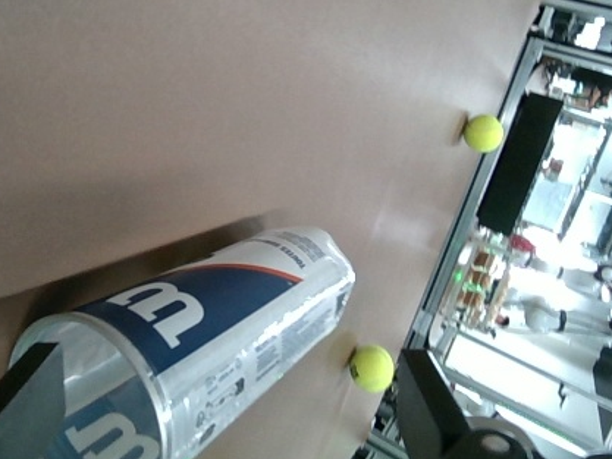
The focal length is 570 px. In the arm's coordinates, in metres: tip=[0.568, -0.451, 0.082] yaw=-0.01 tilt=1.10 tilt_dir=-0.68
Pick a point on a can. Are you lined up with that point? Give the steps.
Can: at (169, 357)
Going straight down, the gripper lands at: (29, 258)
Error right in the picture ≈ 0.006 m
Error up in the picture ≈ -0.022 m
Picture right, in the arm's axes = (cos(yaw), sin(yaw)) = (cos(-0.01), sin(-0.01)) = (1.000, -0.010)
Picture up, in the arm's axes = (-sin(yaw), cos(yaw)) = (0.010, 1.000)
Move = error right * picture right + error up * picture up = 0.006 * (1.000, -0.010) + (-0.022) * (0.010, 1.000) = (0.006, -0.022) m
New position = tip + move = (0.568, -0.451) + (0.006, -0.022) = (0.574, -0.473) m
Length of the move = sqrt(0.006^2 + (-0.022)^2) = 0.023 m
Lined up (within 0.02 m)? 0.023 >= 0.02, so no
